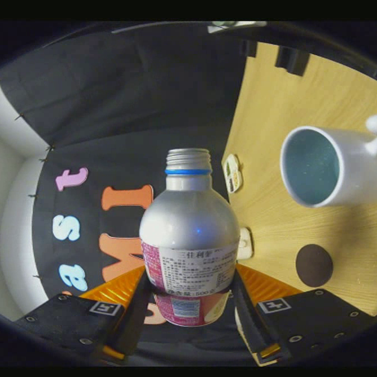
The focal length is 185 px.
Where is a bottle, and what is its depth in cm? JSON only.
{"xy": [189, 234], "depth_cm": 9.2}
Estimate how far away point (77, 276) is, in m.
0.891
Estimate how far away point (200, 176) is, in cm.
10.2
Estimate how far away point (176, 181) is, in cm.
10.3
